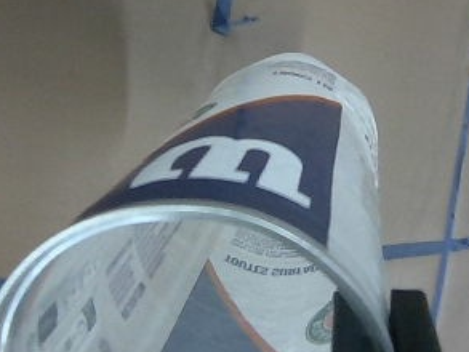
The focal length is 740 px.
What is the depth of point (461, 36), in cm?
52.4
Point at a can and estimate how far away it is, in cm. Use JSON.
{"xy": [191, 285], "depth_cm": 21.6}
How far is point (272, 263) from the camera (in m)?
0.231
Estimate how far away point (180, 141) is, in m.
0.173
